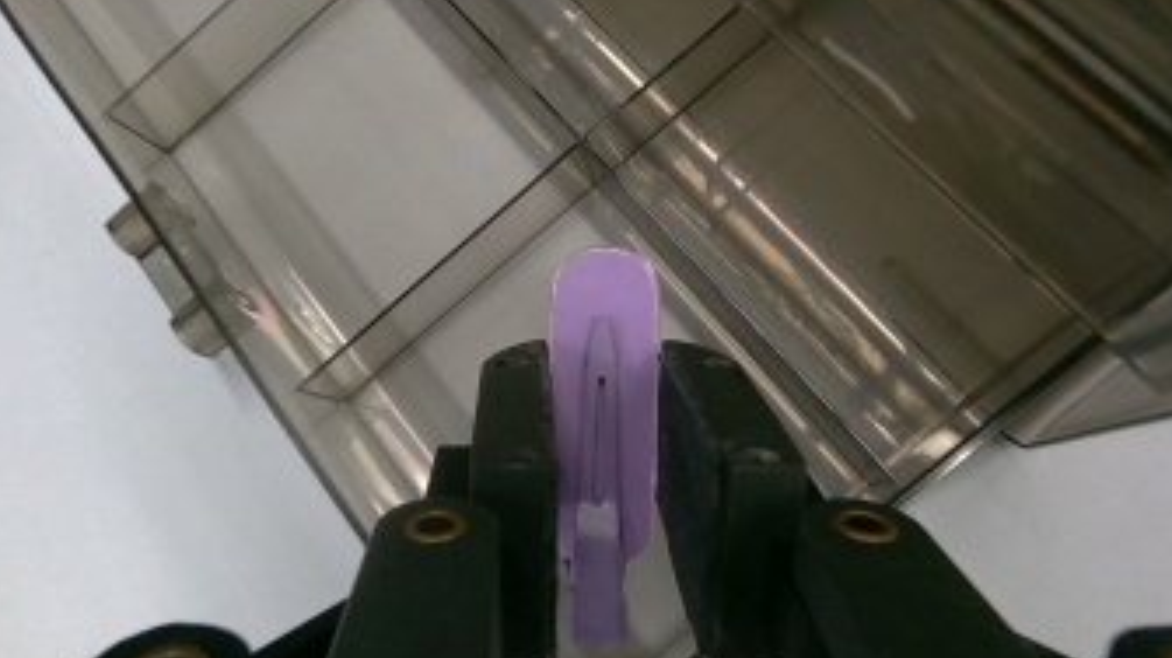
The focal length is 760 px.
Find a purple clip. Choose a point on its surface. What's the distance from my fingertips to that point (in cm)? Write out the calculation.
Where the fingertips would meet: at (604, 411), depth ~ 11.2 cm
Purple clip: at (603, 306), depth ~ 9.0 cm
Ahead = object depth - fingertip depth = 9.0 - 11.2 = -2.2 cm
Right of the fingertips ~ -0.2 cm
Down from the fingertips ~ -1.4 cm
Straight-line distance = sqrt(ahead**2 + right**2 + down**2) = sqrt((-2.2)**2 + (-0.2)**2 + (-1.4)**2) = 2.6 cm
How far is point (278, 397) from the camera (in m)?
0.119
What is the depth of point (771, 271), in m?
0.135
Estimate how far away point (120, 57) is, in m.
0.171
